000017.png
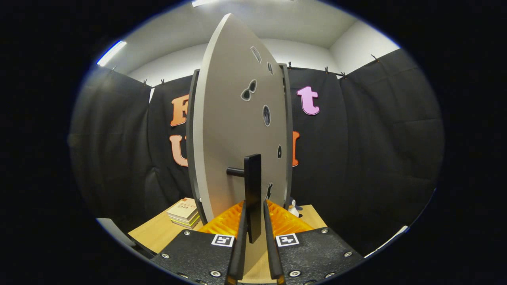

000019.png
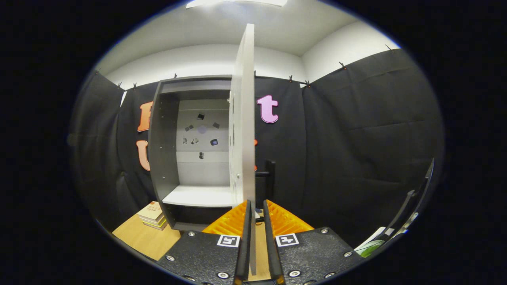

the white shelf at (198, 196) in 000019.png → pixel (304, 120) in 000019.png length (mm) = 1110
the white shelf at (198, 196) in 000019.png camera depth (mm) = 538
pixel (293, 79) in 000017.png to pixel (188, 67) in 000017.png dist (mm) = 1290
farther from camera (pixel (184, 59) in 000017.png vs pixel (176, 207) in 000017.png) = pixel (184, 59) in 000017.png
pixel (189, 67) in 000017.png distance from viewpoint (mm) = 1138
